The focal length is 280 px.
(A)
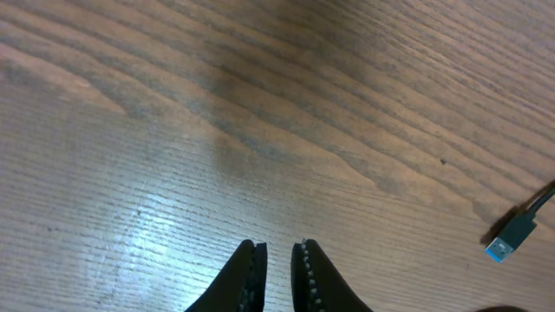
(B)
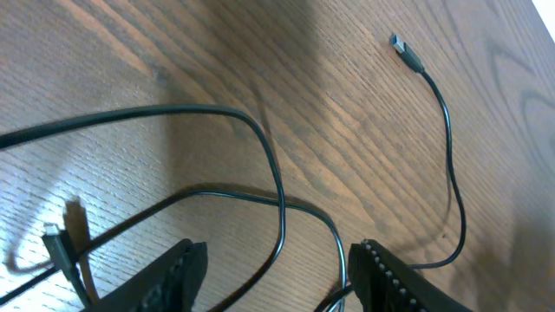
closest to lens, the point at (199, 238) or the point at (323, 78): the point at (199, 238)
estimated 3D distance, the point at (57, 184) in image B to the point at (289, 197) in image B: 6 in
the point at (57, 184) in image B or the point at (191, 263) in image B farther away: the point at (57, 184) in image B
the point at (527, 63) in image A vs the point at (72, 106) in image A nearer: the point at (72, 106) in image A
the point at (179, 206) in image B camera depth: 7 in
